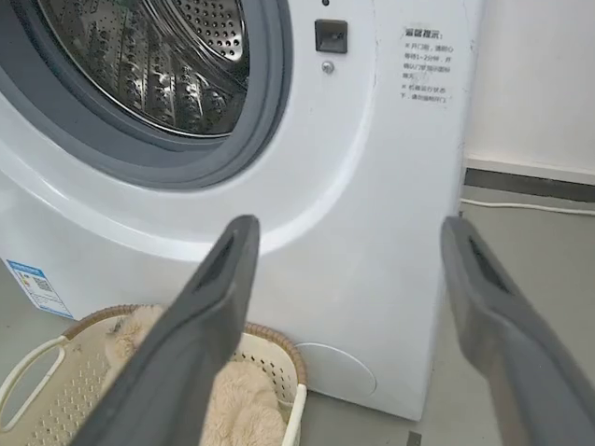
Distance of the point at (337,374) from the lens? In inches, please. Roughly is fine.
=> 21 in.
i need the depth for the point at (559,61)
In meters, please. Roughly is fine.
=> 0.71 m.
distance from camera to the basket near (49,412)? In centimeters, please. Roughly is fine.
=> 54 cm.
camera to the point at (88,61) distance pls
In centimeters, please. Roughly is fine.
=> 53 cm.
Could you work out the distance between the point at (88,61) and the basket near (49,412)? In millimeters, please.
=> 397 mm.
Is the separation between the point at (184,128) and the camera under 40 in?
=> Yes.
